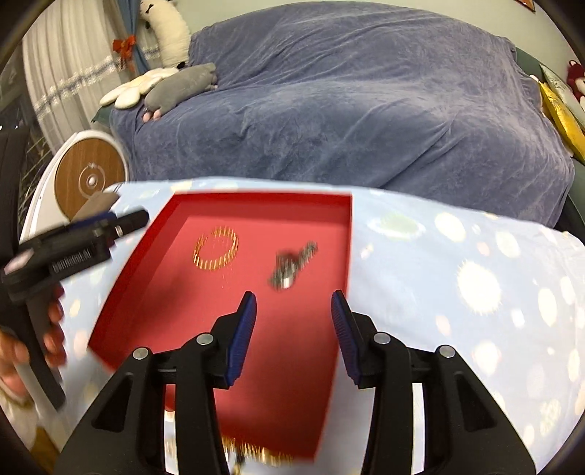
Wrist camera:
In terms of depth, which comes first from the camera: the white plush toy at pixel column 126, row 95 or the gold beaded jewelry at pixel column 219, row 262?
the gold beaded jewelry
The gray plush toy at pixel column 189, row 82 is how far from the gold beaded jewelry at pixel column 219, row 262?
approximately 112.2 cm
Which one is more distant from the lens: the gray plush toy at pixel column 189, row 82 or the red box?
the gray plush toy
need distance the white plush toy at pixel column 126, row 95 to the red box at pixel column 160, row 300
approximately 125.2 cm
